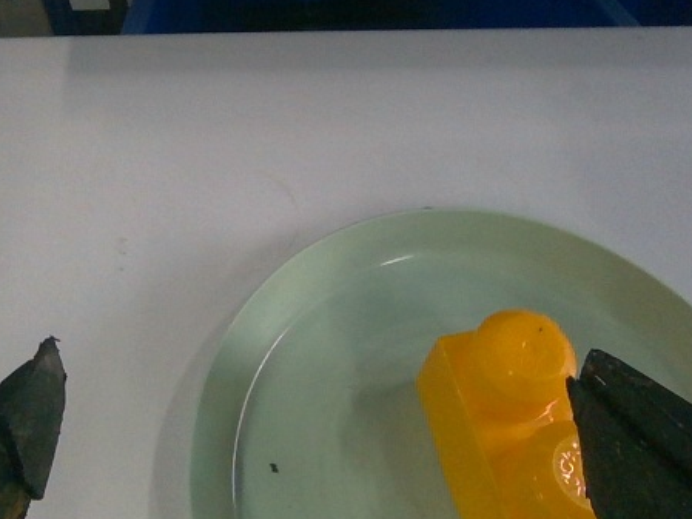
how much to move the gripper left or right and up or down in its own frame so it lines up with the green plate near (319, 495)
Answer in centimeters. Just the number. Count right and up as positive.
(0.9, -9.6)

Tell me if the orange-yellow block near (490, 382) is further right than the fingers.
yes

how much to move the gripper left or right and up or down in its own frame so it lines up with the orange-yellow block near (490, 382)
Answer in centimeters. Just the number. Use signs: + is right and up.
(5.0, -4.1)

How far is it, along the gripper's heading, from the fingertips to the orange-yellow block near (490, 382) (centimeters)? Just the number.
4.5

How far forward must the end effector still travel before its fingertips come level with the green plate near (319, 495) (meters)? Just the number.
0.054

